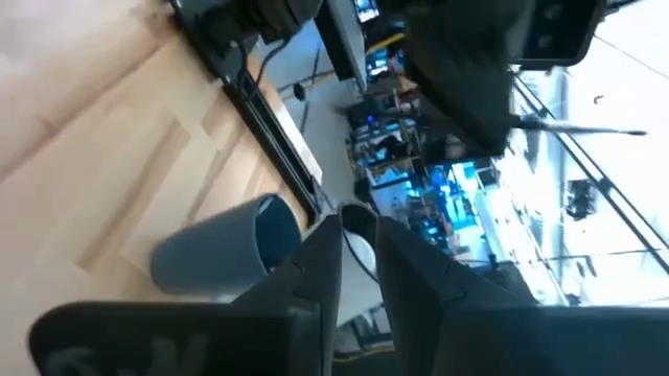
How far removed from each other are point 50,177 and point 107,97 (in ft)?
0.326

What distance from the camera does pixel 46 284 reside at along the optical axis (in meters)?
0.228

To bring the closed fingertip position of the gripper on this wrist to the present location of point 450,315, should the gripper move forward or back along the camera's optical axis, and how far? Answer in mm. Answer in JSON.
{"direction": "back", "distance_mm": 54}

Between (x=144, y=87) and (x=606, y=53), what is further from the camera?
(x=606, y=53)

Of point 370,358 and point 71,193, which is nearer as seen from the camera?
point 71,193

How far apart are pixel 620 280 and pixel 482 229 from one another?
4.941 ft

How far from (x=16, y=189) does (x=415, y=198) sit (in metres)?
4.741

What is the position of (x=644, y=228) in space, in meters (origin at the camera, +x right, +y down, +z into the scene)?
(3.097, 0.380, 3.327)

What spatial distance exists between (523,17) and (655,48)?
4.314 meters

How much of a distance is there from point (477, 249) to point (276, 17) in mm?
4702

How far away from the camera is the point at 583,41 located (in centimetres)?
20.5

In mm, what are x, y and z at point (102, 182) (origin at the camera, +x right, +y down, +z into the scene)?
(-195, -7, 287)

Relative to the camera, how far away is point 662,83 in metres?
3.100

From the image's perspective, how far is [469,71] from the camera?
17.1 centimetres

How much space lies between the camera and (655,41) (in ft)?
10.223

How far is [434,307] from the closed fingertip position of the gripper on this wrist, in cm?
4.9

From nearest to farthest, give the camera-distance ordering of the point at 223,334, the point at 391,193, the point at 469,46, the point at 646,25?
the point at 223,334 < the point at 469,46 < the point at 646,25 < the point at 391,193

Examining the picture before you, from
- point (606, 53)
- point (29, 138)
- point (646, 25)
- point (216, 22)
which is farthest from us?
point (606, 53)

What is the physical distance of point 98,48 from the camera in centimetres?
31.8

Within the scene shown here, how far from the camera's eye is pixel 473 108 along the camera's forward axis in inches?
6.37

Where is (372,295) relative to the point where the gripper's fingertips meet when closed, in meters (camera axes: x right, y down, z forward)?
(0.026, 0.077, 0.198)

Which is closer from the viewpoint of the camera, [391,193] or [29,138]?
[29,138]

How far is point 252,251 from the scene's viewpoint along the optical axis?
0.256 meters

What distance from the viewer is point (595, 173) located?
3735 millimetres

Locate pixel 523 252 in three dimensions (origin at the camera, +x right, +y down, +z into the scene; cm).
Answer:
(249.1, 81.3, 439.0)

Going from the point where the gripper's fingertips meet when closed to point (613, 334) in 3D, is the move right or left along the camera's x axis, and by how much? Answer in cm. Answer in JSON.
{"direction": "right", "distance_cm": 1.9}

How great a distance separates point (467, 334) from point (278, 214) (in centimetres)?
28.7
